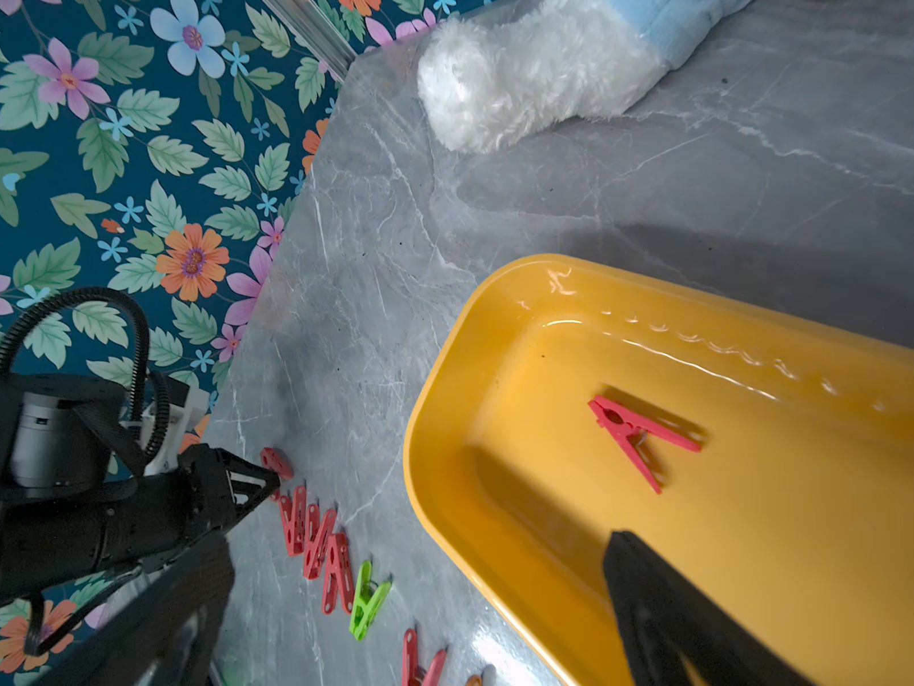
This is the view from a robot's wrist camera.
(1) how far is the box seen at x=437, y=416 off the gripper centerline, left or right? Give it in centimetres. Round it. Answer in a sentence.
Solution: The horizontal offset in the image from the tool tip to the box seen at x=437, y=416 is 2cm right.
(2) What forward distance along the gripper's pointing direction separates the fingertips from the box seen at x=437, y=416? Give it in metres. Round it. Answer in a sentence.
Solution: Looking down the gripper's axis, the fingertips are behind the box seen at x=437, y=416 by 0.14m.
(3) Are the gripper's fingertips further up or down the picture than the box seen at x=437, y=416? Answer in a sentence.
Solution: The gripper's fingertips are further down in the picture.
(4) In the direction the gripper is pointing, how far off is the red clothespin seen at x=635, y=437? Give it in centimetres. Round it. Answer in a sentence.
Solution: The fingertips would draw level with the red clothespin seen at x=635, y=437 after a forward move of 11cm.
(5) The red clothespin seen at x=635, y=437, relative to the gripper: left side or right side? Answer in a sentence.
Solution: Relative to my fingers, the red clothespin seen at x=635, y=437 is on my right.
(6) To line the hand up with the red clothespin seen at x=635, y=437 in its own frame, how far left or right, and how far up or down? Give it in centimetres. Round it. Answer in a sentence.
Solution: The in-plane displacement from the gripper axis to the red clothespin seen at x=635, y=437 amounts to 13cm right and 6cm down.
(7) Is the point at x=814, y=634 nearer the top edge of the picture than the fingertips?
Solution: No.
